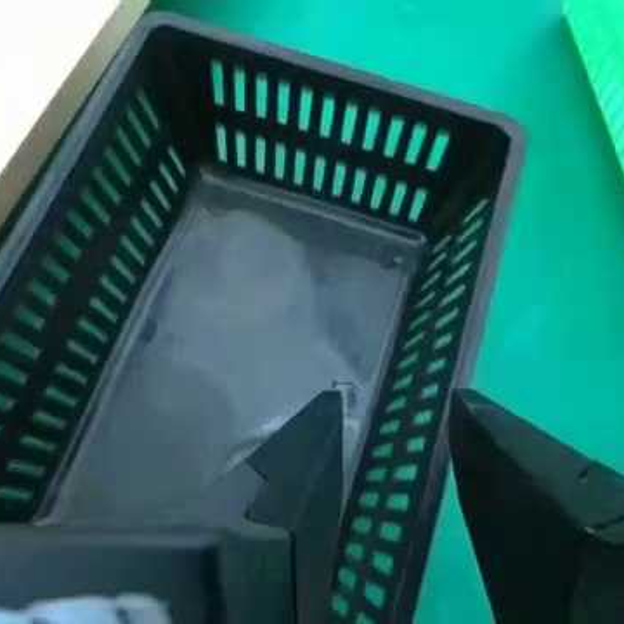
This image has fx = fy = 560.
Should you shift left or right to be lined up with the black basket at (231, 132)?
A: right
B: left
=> B
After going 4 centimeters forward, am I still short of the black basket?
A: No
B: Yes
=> B
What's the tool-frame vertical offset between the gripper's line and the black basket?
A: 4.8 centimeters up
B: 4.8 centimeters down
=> A
